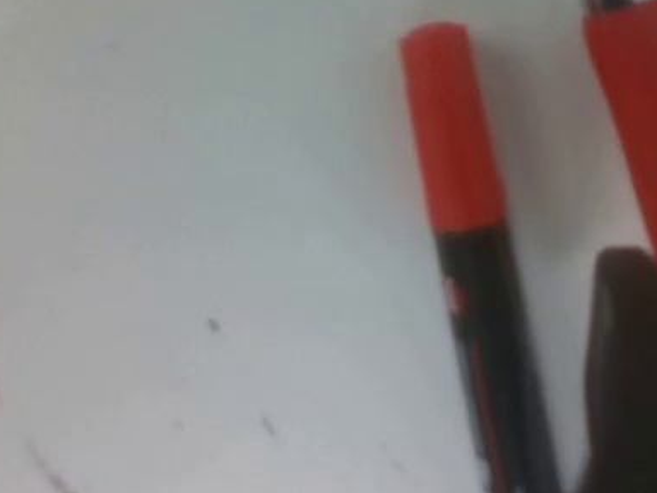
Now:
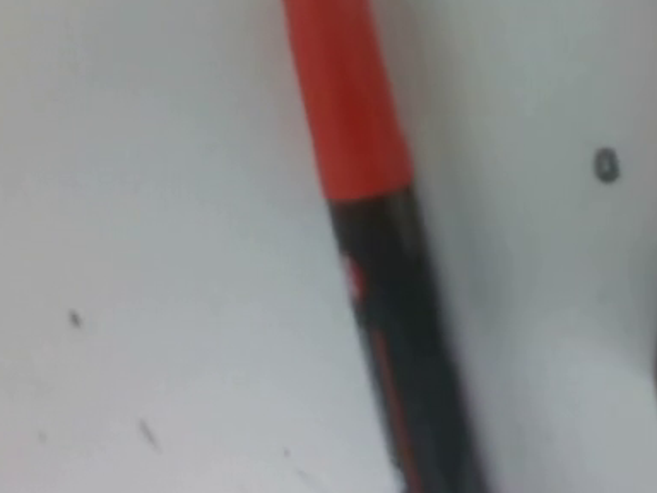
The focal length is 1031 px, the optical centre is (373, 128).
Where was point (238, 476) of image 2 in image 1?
[347, 465]
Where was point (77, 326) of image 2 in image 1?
[214, 331]
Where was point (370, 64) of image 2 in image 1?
[475, 119]
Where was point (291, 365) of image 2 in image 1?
[395, 371]
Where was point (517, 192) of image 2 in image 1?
[591, 230]
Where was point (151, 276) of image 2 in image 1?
[282, 291]
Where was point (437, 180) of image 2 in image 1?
[523, 218]
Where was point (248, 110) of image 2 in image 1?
[369, 154]
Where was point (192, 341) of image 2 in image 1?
[313, 348]
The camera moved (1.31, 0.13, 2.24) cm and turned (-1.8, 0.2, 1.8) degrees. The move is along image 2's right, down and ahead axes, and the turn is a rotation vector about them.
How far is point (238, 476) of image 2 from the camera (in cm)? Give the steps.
Same point in image 1: (347, 465)
Lens distortion: small
Without the rotation = (347, 465) rotated by (1.8, -0.2, -1.8) degrees = (354, 430)
Disparity in x = 354 - 238 = 116 px
Pixels from centre = 354 - 373 = -19 px
Depth = (focal length * move right - pixels from centre * move ahead) / disparity = (1031 * 1.31 - (-19) * 2.24) / 116 = (1350.61 - (-42.56)) / 116 = 1393.17 / 116 = 12.0 cm
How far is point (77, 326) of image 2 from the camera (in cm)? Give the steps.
Same point in image 1: (214, 331)
Lens distortion: small
Without the rotation = (214, 331) rotated by (1.8, -0.2, -1.8) degrees = (217, 303)
Disparity in x = 217 - 77 = 140 px
Pixels from centre = 217 - 373 = -156 px
Depth = (focal length * move right - pixels from centre * move ahead) / disparity = (1031 * 1.31 - (-156) * 2.24) / 140 = (1350.61 - (-349.44)) / 140 = 1700.05 / 140 = 12.1 cm
